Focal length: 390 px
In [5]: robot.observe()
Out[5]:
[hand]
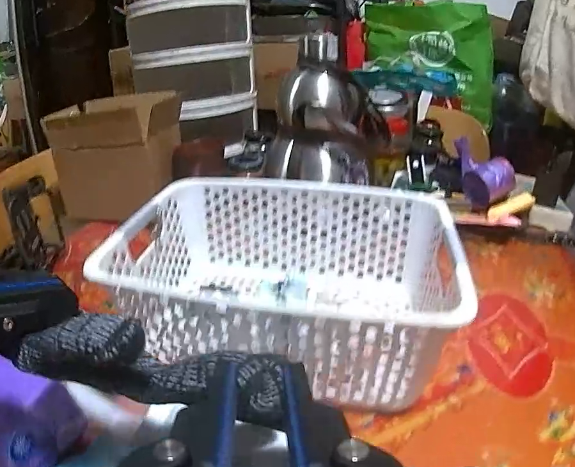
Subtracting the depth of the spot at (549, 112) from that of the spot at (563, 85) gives -29.0 centimeters.
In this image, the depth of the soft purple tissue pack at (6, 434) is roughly 19.5 centimeters.
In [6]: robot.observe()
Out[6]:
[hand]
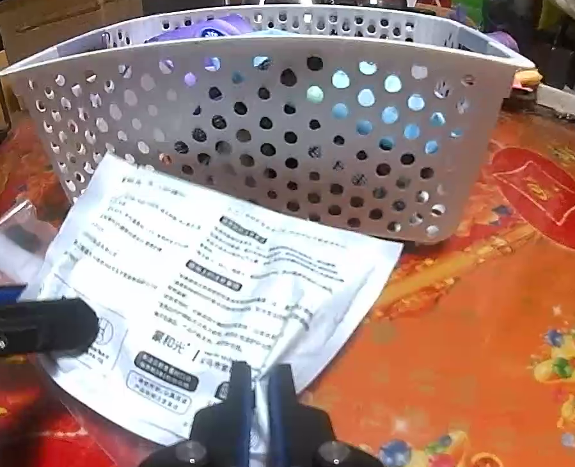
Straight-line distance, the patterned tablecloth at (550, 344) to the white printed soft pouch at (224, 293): 17.5 centimeters.
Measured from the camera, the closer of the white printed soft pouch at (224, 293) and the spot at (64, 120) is the white printed soft pouch at (224, 293).
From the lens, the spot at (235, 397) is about 10.5 centimeters away.
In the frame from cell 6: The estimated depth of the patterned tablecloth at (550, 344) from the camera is 17.4 centimeters.
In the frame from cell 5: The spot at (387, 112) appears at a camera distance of 62.3 centimeters.
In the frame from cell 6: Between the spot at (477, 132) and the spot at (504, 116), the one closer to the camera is the spot at (477, 132).
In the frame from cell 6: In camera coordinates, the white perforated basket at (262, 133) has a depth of 18.7 centimeters.
